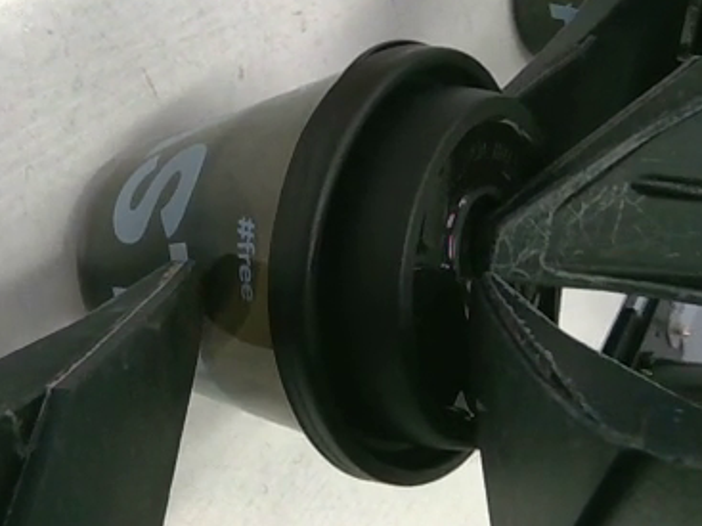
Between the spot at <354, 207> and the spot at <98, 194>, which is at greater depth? The spot at <98, 194>
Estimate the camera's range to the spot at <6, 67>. Approx. 0.179 meters
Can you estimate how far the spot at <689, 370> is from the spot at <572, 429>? Approx. 0.460 meters
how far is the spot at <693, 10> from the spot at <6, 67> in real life Approx. 0.179 meters
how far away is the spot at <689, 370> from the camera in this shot Approx. 0.488 meters
